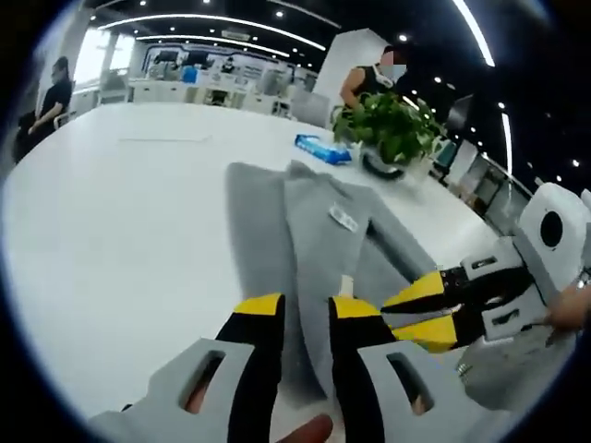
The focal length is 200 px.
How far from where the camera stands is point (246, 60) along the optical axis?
419.1cm

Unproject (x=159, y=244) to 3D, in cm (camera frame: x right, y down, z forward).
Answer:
(-14.5, 2.9, 15.7)

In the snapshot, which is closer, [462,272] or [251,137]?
[462,272]

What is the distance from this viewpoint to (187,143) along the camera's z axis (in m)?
0.366

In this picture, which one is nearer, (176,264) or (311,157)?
(176,264)

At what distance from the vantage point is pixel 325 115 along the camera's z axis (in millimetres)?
2215

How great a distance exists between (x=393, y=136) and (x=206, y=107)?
80.6 cm

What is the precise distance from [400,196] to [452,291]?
0.500 metres

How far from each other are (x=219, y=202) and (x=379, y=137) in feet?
1.595

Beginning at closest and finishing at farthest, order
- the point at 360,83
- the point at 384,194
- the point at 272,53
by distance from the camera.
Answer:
the point at 384,194 → the point at 360,83 → the point at 272,53

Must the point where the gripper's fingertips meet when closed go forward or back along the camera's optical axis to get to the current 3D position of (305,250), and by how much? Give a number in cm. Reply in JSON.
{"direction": "forward", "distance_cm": 8.0}

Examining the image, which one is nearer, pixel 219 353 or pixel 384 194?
pixel 219 353

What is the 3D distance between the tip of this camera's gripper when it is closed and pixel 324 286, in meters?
0.055

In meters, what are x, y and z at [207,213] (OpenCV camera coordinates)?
(-0.117, -0.001, 0.219)

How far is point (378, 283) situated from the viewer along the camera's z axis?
0.647 ft

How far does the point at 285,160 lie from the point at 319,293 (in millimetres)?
354

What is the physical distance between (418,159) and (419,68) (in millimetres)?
4273

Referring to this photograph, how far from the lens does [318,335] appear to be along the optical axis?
0.133 meters

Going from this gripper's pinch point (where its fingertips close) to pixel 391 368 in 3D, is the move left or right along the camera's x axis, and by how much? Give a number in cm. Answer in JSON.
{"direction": "right", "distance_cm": 3.2}

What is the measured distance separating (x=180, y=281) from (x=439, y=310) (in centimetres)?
20.3

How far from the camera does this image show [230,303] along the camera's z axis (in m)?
0.142

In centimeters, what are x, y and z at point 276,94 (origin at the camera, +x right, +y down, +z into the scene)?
(-47.2, -208.3, 292.6)

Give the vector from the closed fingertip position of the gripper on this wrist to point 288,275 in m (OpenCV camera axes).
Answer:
(-0.012, 0.009, 0.063)

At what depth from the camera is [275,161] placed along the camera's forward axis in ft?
1.398

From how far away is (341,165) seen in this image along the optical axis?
0.564 m

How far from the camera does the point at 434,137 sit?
52.5 cm

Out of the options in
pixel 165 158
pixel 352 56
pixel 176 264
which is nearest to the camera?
pixel 176 264
